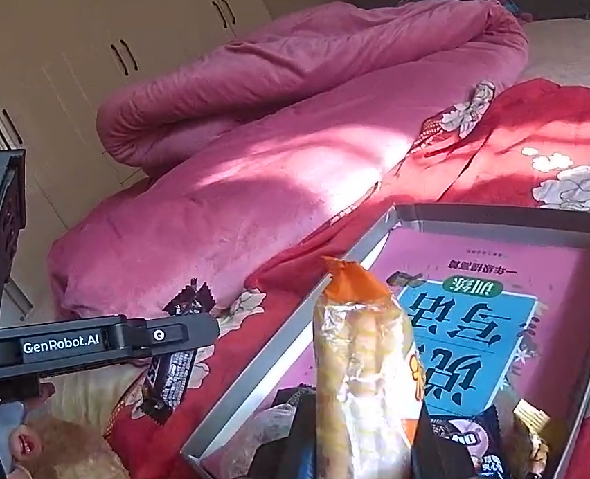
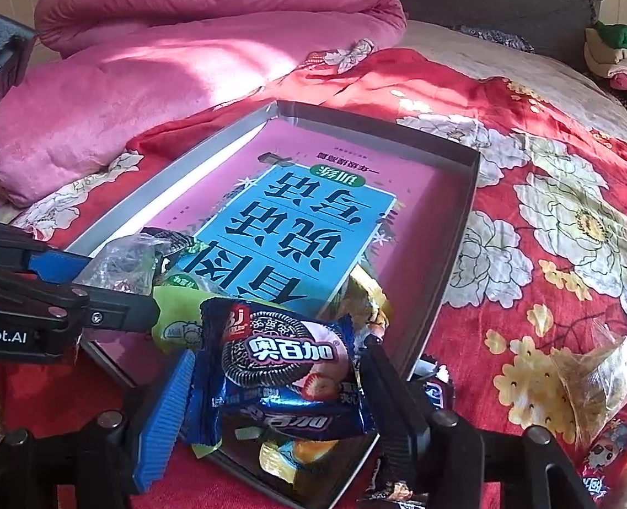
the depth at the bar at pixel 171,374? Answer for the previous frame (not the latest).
Looks like 22.0 cm.
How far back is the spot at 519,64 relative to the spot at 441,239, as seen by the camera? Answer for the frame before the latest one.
40.9 cm.
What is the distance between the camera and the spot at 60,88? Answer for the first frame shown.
The depth is 193.9 cm.
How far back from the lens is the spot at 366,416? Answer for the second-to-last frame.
Somewhere near 9.4 cm.
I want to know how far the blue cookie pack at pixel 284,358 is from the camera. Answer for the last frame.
That's 11.1 cm.
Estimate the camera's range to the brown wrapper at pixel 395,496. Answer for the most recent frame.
I'd estimate 11.3 cm.
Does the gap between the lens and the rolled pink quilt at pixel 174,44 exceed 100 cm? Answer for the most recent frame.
nope
